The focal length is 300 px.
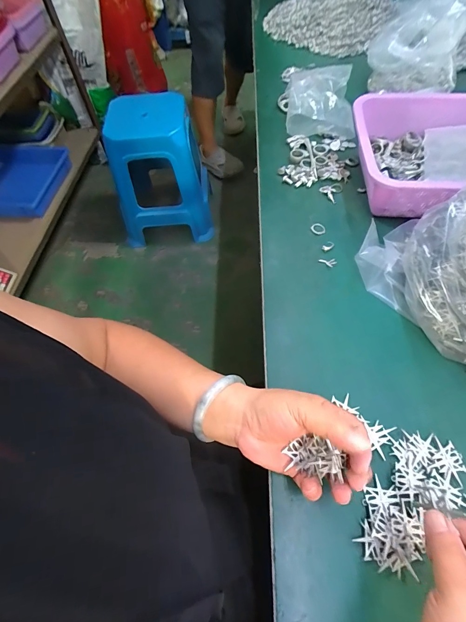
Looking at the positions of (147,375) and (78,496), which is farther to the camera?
(147,375)

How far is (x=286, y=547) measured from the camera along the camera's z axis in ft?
0.856

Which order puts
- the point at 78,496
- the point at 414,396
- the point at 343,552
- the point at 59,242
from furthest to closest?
the point at 59,242 → the point at 414,396 → the point at 343,552 → the point at 78,496

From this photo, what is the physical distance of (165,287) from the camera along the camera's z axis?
126.8 cm

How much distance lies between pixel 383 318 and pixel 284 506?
0.237 m

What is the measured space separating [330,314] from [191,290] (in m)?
0.923

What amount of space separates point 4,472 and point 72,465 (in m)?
0.031

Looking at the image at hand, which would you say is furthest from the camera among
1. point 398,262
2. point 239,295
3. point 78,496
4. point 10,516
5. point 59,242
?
point 59,242

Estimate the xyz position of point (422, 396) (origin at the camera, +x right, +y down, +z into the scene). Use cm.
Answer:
(20.2, 9.1, 31.9)

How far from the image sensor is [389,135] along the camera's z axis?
50.7 centimetres

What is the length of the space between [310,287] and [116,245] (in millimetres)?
1208

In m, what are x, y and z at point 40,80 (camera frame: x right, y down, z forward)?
(-0.774, -0.925, 1.197)

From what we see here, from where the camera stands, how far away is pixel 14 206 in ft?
3.599

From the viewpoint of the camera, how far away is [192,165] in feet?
3.916

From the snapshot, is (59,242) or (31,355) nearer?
(31,355)

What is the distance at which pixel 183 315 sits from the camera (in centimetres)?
122.1

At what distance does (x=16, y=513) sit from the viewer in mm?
137

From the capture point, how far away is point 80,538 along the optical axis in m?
0.147

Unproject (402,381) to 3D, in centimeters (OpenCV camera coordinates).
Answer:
(18.6, 7.7, 32.7)

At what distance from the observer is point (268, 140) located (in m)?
0.555

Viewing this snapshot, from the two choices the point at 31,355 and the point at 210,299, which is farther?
the point at 210,299

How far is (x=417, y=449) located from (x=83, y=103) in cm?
174.2

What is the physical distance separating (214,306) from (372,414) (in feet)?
3.047
